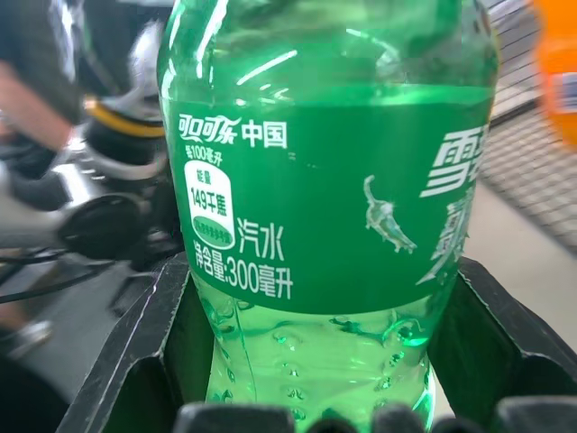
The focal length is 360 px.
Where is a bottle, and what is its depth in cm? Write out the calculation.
Pixel: (297, 281)
Edges: (180, 216), (468, 216)
Apparent size = 468 - 180 = 288 px
Actual size ≈ 5.0 cm
Depth = focal length × actual size / apparent size = 360 × 5.0 / 288 = 6.2 cm
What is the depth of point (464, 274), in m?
0.072
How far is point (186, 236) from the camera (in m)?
0.066
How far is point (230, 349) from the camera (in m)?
0.069
